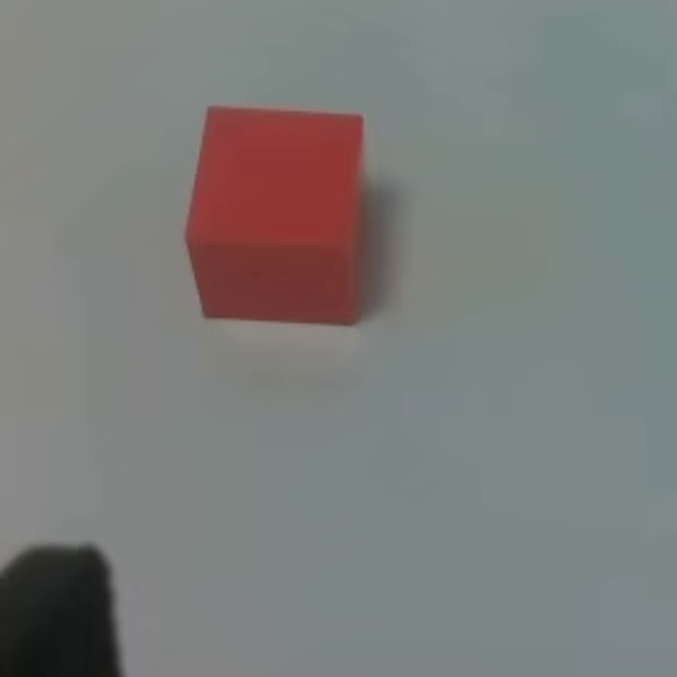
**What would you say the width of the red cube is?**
4.4 cm

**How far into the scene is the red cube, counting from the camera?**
37.6 cm

